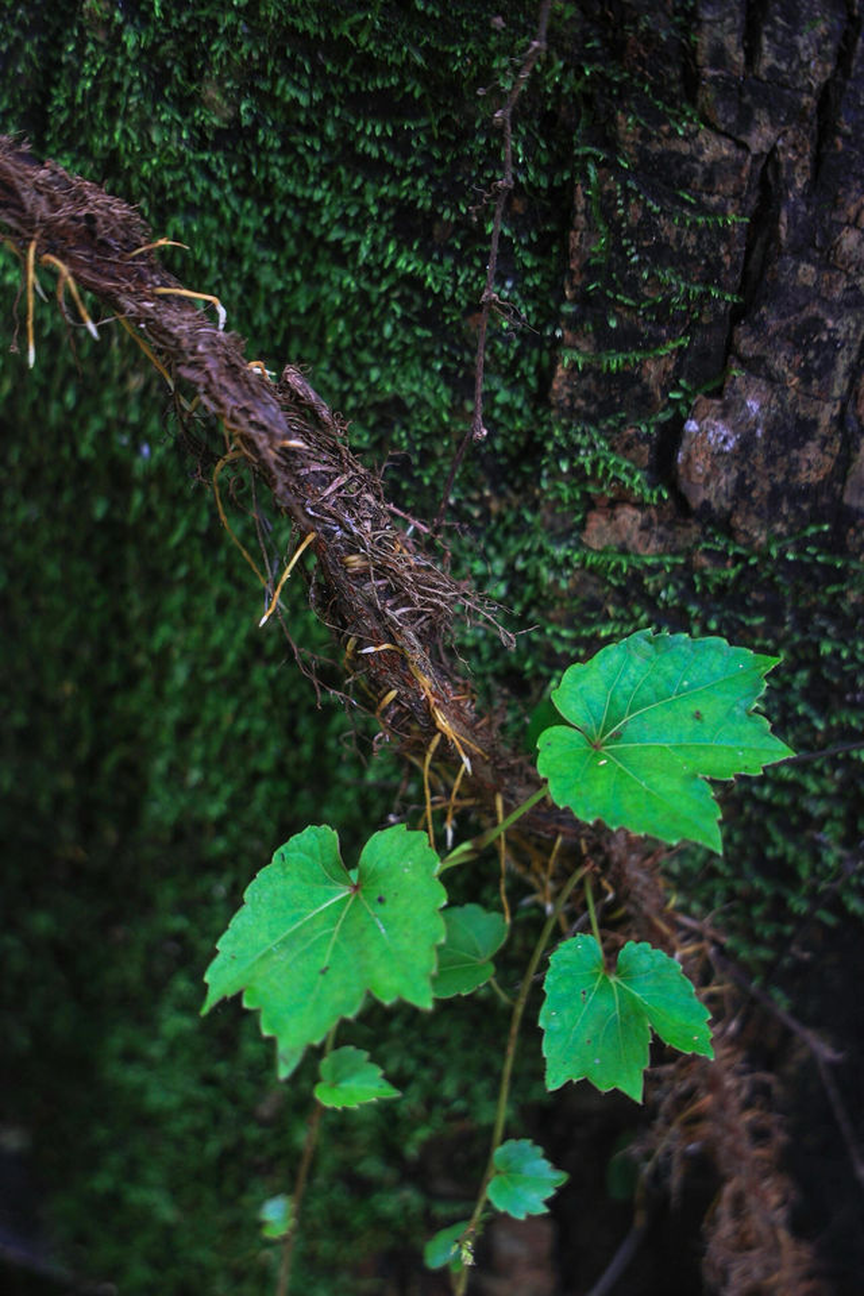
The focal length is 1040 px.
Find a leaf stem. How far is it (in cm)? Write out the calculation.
Location: (490, 833)
Endpoints: (439, 872), (546, 791)
Size in pixels = sqrt((546 - 439)^2 + (872 - 791)^2) = 134 px
Physical size ≈ 3.0 cm
Depth = focal length * physical size / size in pixels = 1040 * 3.0 / 134 = 23.3 cm
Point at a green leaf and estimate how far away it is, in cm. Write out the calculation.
Location: (659, 733)
Endpoints: (548, 782), (778, 660)
Size in pixels = sqrt((778 - 548)^2 + (782 - 660)^2) = 260 px
Physical size ≈ 5.1 cm
Depth = focal length * physical size / size in pixels = 1040 * 5.1 / 260 = 20.4 cm
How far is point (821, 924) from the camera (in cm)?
26.6
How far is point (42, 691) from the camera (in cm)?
29.8
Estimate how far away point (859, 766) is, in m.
0.252
